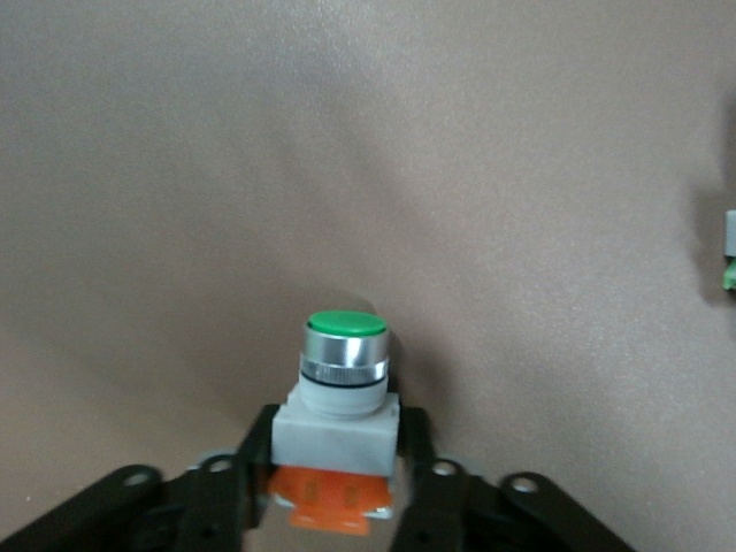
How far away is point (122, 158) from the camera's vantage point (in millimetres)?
149

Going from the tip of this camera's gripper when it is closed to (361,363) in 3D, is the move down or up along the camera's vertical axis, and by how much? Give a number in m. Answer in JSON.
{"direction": "up", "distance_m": 0.039}

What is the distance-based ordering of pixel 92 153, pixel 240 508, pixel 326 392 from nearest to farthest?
pixel 240 508
pixel 326 392
pixel 92 153

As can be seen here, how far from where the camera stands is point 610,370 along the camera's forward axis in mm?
147

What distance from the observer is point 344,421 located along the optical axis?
0.412 feet

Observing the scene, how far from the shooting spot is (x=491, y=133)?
13.9 cm

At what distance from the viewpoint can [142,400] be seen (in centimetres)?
16.1

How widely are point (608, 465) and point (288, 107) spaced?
0.161 metres

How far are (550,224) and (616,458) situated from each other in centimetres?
8.3

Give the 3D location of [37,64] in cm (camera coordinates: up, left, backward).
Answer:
(7.2, 11.1, -14.7)

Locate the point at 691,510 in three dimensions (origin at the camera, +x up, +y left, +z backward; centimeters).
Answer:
(-7.8, -10.9, -15.1)

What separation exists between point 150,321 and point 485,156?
0.417ft

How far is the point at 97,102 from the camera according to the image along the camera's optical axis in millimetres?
147

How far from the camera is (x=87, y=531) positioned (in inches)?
3.58

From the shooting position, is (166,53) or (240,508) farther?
(166,53)

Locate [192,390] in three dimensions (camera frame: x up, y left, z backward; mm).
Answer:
(-39, 64, -159)

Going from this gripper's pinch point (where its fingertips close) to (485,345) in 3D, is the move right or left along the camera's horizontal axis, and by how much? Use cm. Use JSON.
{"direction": "right", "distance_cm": 4.8}

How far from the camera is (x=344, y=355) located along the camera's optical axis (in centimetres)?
12.2

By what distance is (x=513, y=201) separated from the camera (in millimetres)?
141

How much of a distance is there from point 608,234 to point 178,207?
141 mm

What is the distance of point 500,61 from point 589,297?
0.260 feet

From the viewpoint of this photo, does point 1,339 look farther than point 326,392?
Yes

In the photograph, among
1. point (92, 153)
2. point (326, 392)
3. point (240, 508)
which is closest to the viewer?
point (240, 508)

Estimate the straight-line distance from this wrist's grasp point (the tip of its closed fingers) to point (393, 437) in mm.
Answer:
47

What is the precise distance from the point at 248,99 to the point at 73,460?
0.148 metres

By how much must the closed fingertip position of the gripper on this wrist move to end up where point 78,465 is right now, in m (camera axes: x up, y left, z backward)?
(-0.007, 0.100, -0.003)

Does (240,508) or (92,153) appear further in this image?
(92,153)
